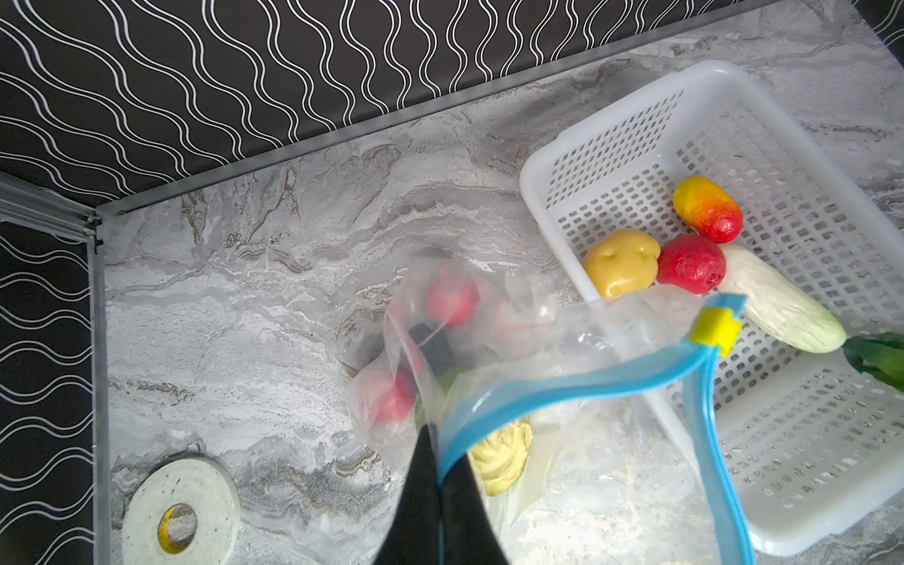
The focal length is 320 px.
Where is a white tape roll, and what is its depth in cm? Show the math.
Pixel: (193, 481)
Opposite edges: (126, 511), (239, 511)
Size in pixels = 239 − 126 = 113 px
Physical size ≈ 11.9 cm
Depth = focal length × physical size ÷ size in pixels = 320 × 11.9 ÷ 113 = 33.7 cm
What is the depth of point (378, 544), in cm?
32.5
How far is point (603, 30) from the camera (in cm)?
47.2
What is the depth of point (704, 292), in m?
0.330
